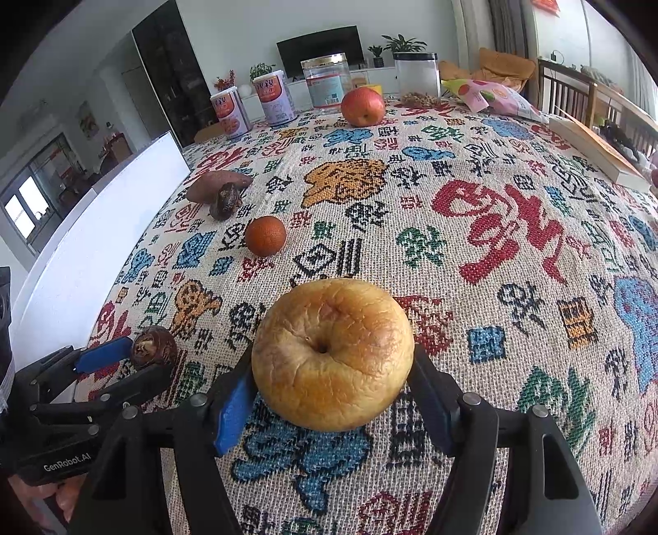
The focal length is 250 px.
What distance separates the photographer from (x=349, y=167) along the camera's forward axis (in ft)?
0.84

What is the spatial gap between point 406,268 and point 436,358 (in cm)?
6.2

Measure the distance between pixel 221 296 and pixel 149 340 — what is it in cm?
6.5

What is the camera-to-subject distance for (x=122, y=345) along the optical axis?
0.15 meters

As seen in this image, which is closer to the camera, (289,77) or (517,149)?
(517,149)

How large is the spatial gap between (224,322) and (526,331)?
0.632 feet

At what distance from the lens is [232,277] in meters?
0.18

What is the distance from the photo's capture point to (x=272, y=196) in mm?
249

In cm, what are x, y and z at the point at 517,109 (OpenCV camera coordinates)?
(34.8, -32.7, 29.2)

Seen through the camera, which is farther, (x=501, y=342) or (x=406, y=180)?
(x=406, y=180)

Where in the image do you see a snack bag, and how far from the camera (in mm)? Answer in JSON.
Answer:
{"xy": [498, 97], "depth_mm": 292}

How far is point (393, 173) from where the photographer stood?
226mm

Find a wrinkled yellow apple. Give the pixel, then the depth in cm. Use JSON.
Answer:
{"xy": [333, 354], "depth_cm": 8.9}

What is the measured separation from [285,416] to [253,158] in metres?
0.37

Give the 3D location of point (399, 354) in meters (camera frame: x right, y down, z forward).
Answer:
(0.025, 0.026, 0.088)

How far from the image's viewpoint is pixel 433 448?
0.302 ft

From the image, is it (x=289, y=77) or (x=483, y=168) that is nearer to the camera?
(x=483, y=168)

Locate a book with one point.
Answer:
[596, 148]

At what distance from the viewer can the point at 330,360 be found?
0.09 m

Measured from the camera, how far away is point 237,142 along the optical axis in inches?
17.36
